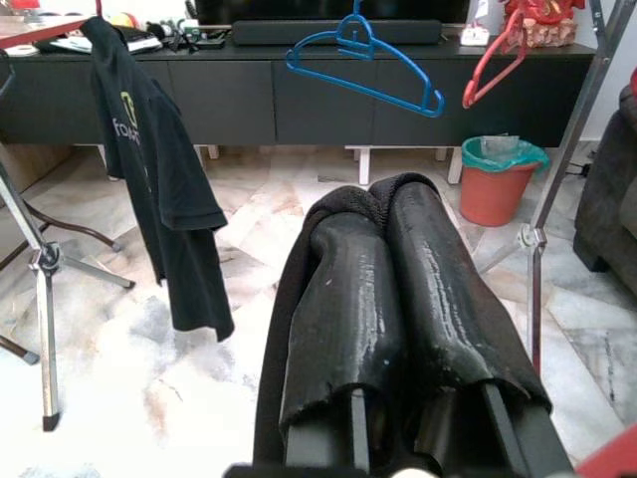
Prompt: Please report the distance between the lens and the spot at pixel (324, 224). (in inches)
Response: 3.5 inches or so.

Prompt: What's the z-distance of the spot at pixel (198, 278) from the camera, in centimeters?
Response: It's 79.5 centimeters away.

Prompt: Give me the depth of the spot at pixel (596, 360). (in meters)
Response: Close to 0.978 meters.

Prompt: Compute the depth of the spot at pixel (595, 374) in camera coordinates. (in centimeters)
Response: Roughly 94.8 centimeters from the viewpoint.

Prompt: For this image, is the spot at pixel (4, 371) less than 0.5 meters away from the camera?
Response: no

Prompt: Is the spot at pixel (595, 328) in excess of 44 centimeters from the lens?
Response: yes

